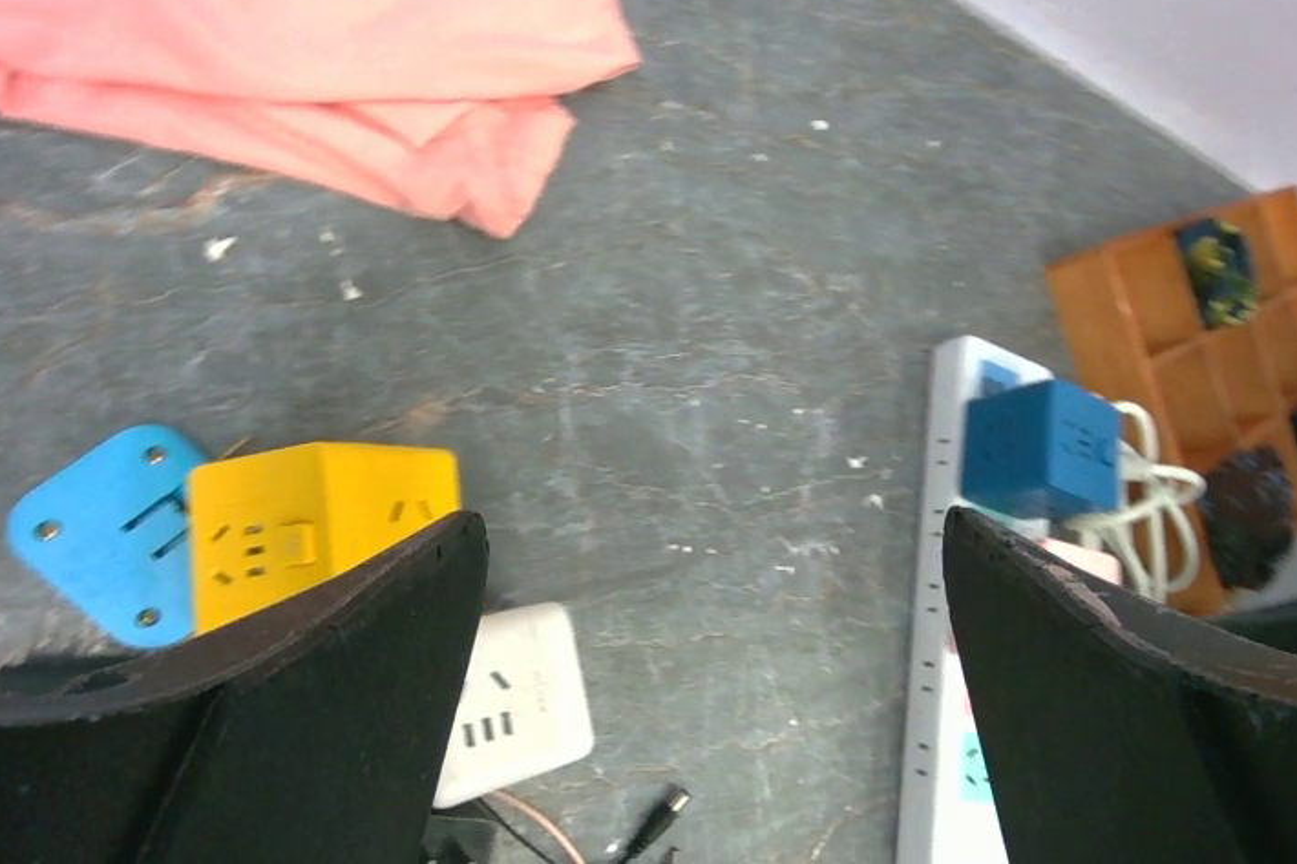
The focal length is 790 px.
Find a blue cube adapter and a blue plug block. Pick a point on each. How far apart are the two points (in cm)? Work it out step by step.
Blue cube adapter: pixel (97, 525), depth ≈ 25.3 cm
Blue plug block: pixel (1045, 430), depth ≈ 39.6 cm
Offset across the image ≈ 36.6 cm
Depth offset = 39.6 - 25.3 = 14.3 cm
Distance = sqrt(offset across the image^2 + depth offset^2) = sqrt(36.6^2 + 14.3^2) = 39.3 cm
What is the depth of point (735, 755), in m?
0.37
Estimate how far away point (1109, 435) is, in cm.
41.8
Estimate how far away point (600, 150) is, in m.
0.39
